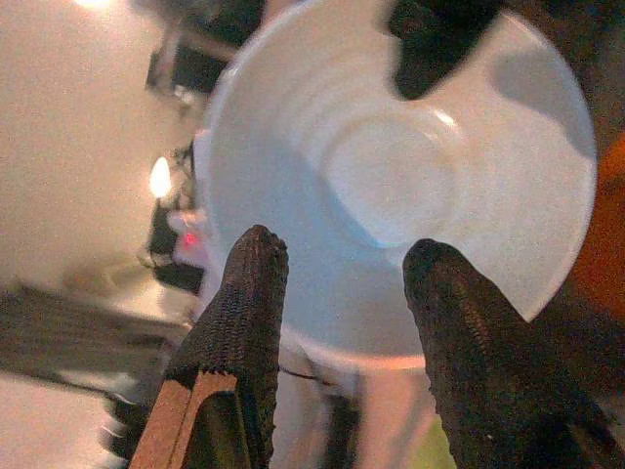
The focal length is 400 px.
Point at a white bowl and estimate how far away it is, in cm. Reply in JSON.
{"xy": [354, 171], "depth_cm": 19.9}
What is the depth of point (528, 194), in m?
0.185
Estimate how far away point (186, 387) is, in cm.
6.0
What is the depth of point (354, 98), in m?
0.187
